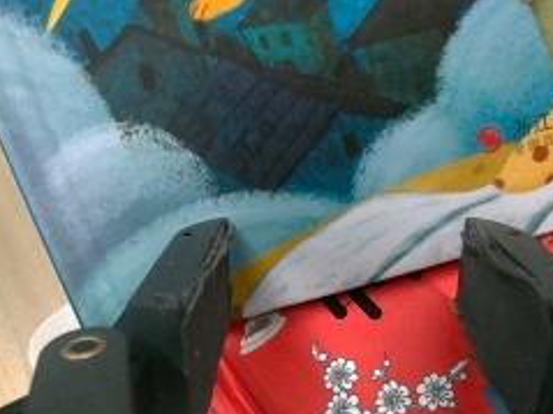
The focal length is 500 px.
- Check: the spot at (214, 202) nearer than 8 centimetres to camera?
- Nope.
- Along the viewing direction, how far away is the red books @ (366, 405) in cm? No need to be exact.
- Approximately 10 centimetres.
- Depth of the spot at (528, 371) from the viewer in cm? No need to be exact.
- Approximately 7 centimetres.
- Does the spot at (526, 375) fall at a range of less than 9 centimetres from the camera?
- Yep.
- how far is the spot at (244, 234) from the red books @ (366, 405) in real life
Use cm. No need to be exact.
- Approximately 4 centimetres.
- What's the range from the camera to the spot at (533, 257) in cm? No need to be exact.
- Approximately 7 centimetres.
